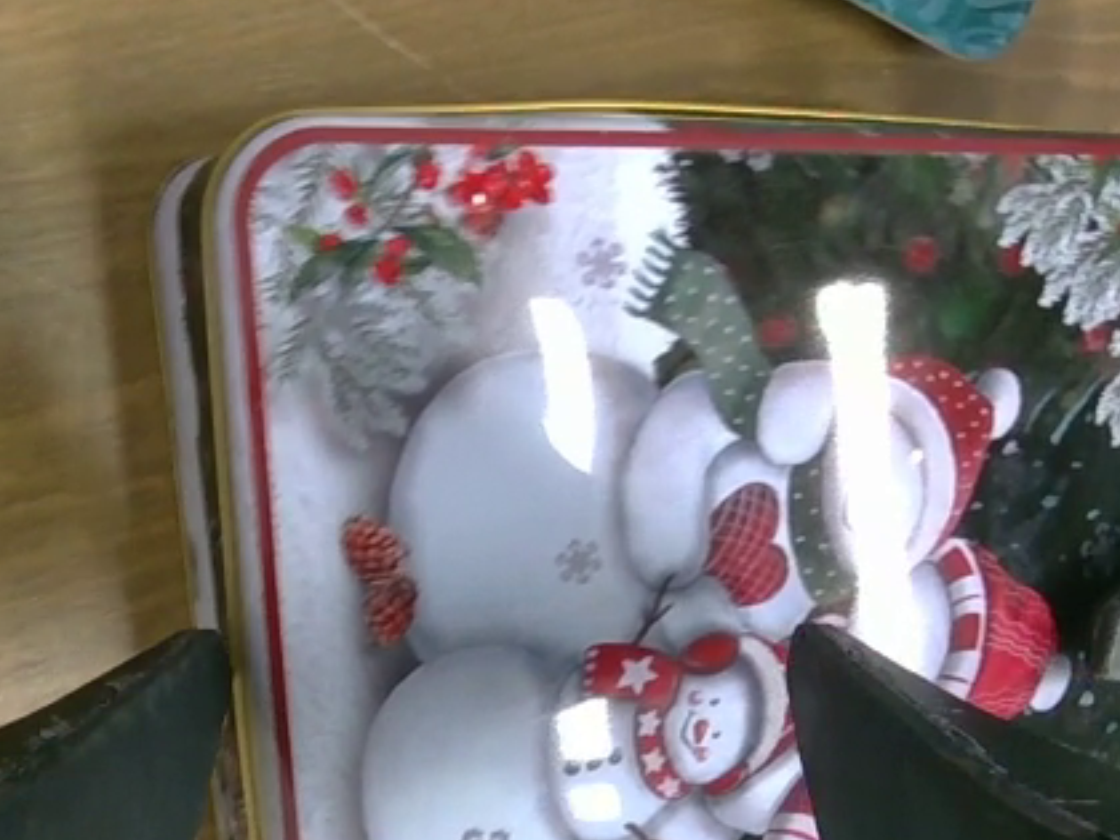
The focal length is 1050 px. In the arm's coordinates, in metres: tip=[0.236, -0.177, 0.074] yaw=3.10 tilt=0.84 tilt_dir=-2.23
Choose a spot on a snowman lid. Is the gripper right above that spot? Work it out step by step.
Snowman lid: pixel (668, 606)
Going straight down, the gripper lands at: (503, 654)
Offset right in the picture: about 0.027 m
Offset up in the picture: about 0.003 m
Picture right, in the arm's axes = (cos(yaw), sin(yaw)) = (cos(3.10), sin(3.10)) = (-0.999, 0.042)
Picture up, in the arm's axes = (-sin(yaw), cos(yaw)) = (-0.042, -0.999)
Move = offset right * picture right + offset up * picture up = 0.027 * (-0.999, 0.042) + 0.003 * (-0.042, -0.999) = (-0.027, -0.002) m
Target = tip + move = (0.236, -0.177) + (-0.027, -0.002) = (0.209, -0.179) m
Distance to move = sqrt((-0.027)^2 + (-0.002)^2) = 0.027 m
Lined up (within 0.02 m)? 0.027 >= 0.02, so no
